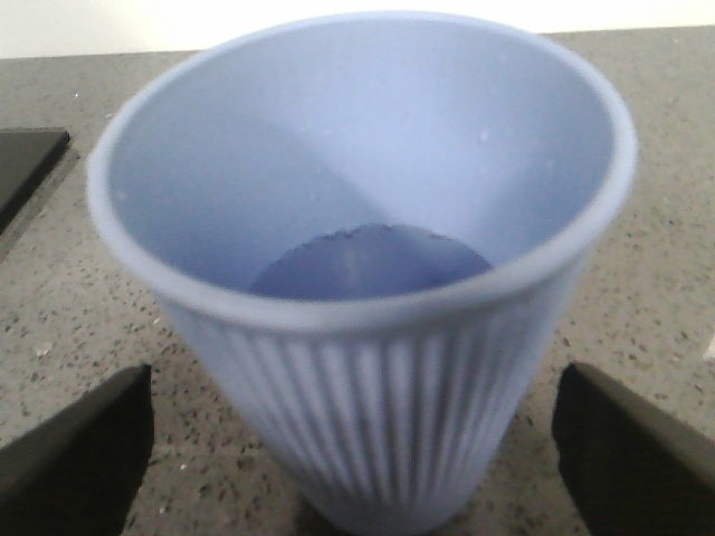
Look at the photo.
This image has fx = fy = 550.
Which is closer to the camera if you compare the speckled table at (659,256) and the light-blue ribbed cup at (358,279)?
The light-blue ribbed cup

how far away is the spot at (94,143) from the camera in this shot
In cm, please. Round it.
30 cm

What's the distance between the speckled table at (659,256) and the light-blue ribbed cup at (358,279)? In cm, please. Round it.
13 cm

